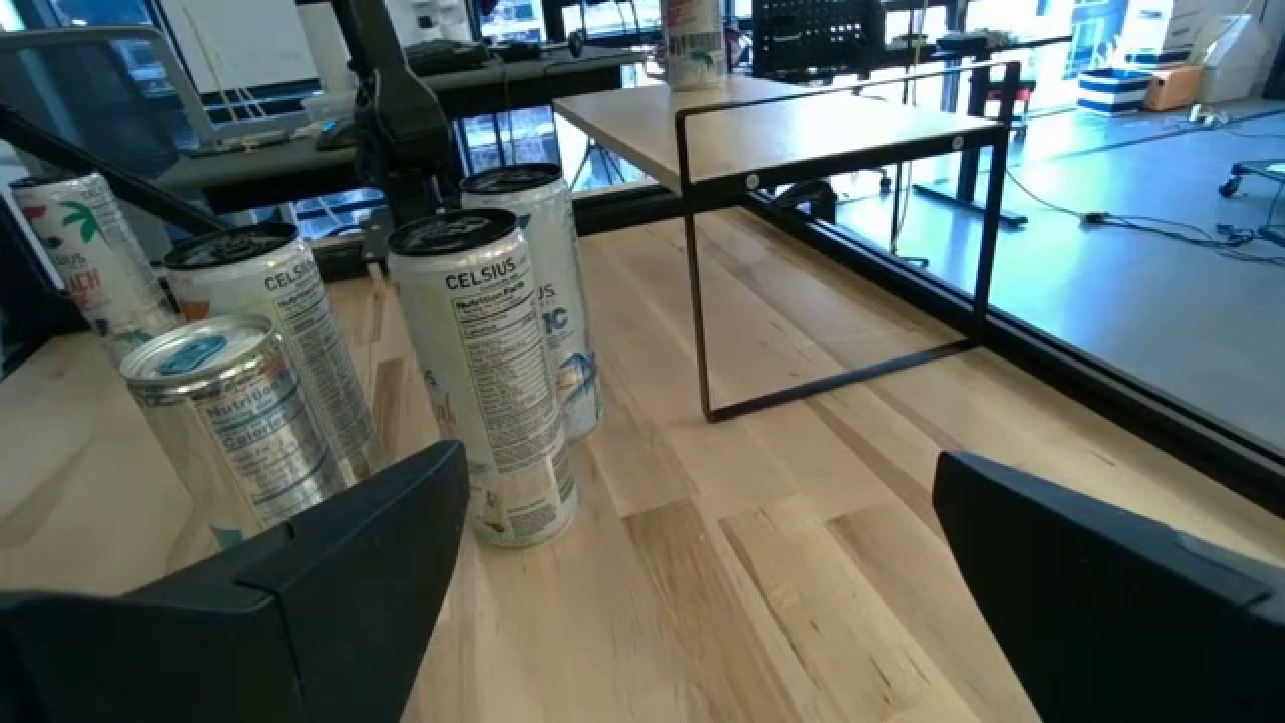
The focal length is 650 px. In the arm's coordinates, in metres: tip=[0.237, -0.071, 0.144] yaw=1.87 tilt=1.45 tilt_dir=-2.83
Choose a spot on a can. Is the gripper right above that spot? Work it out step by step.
Can: pixel (462, 272)
Where the gripper would land: below the picture
Gap right in the picture ≈ -0.085 m
Gap up in the picture ≈ 0.148 m
Picture right, in the arm's axes = (cos(yaw), sin(yaw)) = (cos(1.87), sin(1.87)) = (-0.295, 0.956)
Picture up, in the arm's axes = (-sin(yaw), cos(yaw)) = (-0.956, -0.295)
Move = gap right · picture right + gap up · picture up = -0.085 · (-0.295, 0.956) + 0.148 · (-0.956, -0.295) = (-0.116, -0.125) m
New position = tip + move = (0.237, -0.071) + (-0.116, -0.125) = (0.121, -0.196) m
Length of the move = √((-0.116)² + (-0.125)²) = 0.171 m
Lined up (within 0.02 m)? 0.171 ≥ 0.02, so no
